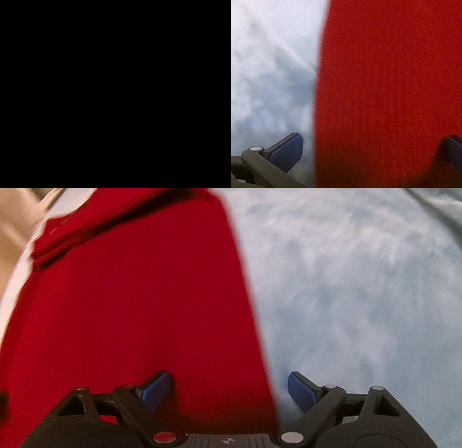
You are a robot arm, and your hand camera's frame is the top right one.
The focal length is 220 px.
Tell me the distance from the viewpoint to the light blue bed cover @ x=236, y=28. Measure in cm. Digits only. 18.8
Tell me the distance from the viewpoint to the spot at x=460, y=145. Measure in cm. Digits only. 11.1
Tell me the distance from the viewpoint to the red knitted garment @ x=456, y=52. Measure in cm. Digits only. 17.4
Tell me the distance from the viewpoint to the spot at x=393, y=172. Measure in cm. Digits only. 13.4
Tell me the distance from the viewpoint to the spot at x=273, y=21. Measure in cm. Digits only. 18.8
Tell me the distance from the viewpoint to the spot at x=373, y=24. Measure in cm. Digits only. 17.8
